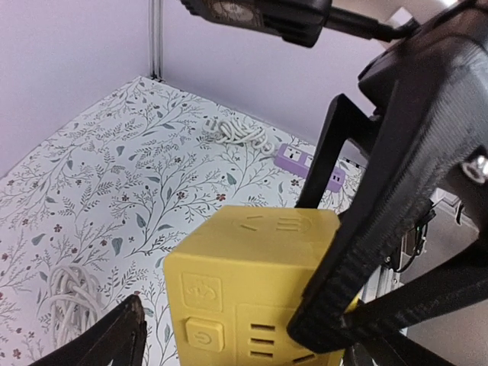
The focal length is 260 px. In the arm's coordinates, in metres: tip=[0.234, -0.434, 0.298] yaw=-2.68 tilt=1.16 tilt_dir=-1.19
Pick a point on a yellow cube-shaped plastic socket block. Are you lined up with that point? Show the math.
Yellow cube-shaped plastic socket block: at (239, 272)
Where the gripper would land, going straight down: (242, 313)
Offset right in the picture ~ -0.008 m
Offset up in the picture ~ 0.005 m
Picture right, in the arm's axes = (cos(yaw), sin(yaw)) = (cos(-2.68), sin(-2.68)) = (-0.895, -0.445)
Picture up, in the arm's axes = (-sin(yaw), cos(yaw)) = (0.445, -0.895)
Move = offset right * picture right + offset up * picture up = -0.008 * (-0.895, -0.445) + 0.005 * (0.445, -0.895) = (0.009, -0.001) m
New position = tip + move = (0.234, -0.434) + (0.009, -0.001) = (0.243, -0.435) m
Distance to move = sqrt(0.009**2 + (-0.001)**2) = 0.009 m
Lined up (within 0.02 m)? 0.009 < 0.02, so yes
